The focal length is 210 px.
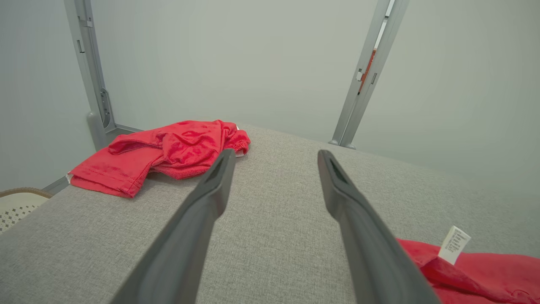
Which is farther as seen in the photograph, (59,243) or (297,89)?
(297,89)

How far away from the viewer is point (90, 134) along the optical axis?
687mm

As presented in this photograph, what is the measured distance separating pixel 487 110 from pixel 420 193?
548mm

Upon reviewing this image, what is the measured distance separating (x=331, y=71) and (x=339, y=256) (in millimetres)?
594

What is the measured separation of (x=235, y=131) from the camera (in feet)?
1.293

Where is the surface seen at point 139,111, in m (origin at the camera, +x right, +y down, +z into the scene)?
(-0.576, -0.152, 0.903)

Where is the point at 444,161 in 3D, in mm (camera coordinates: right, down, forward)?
(632, 56, 726)

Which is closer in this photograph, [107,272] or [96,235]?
[107,272]

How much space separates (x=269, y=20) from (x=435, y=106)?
1.965 ft

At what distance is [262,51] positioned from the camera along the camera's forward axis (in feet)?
2.273

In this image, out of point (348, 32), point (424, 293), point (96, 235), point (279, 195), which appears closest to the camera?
point (424, 293)

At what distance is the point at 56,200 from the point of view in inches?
10.00

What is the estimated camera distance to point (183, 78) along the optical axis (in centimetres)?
79.4

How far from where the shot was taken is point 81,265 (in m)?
0.187

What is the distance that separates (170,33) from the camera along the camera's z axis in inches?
28.54

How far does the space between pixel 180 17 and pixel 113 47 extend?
32.8cm

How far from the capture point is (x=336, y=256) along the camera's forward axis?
0.740 feet

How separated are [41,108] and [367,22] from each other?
36.97 inches

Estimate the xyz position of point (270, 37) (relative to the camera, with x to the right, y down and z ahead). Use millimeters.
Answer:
(3, -351, 668)

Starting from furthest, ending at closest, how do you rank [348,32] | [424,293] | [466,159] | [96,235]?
1. [466,159]
2. [348,32]
3. [96,235]
4. [424,293]

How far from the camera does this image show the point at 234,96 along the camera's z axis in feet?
2.575

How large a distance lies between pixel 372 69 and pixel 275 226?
0.612m

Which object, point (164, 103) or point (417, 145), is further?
point (164, 103)
